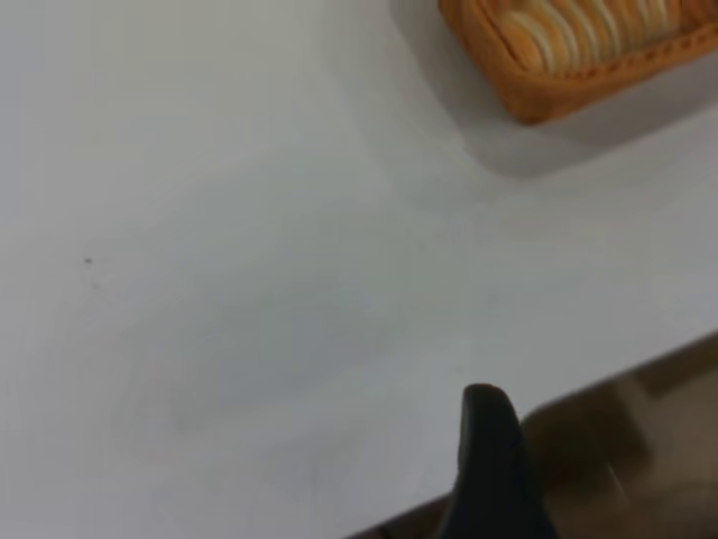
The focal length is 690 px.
which nearer the spot at (494,469) vs the spot at (558,195) ... the spot at (494,469)
basket in frame ... Y
depth to the spot at (636,127) ... 49.0 centimetres
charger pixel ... charger not visible
